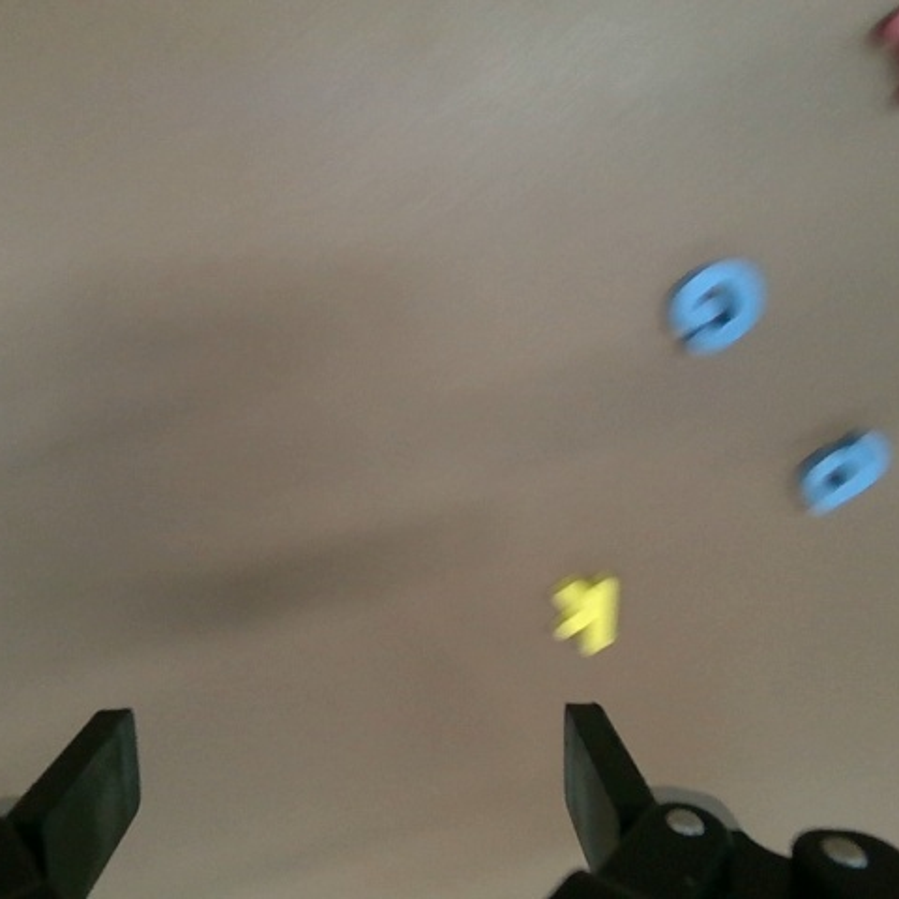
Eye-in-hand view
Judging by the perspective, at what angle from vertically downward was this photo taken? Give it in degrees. 20°
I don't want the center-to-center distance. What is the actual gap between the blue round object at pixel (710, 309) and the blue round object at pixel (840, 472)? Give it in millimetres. 65 mm
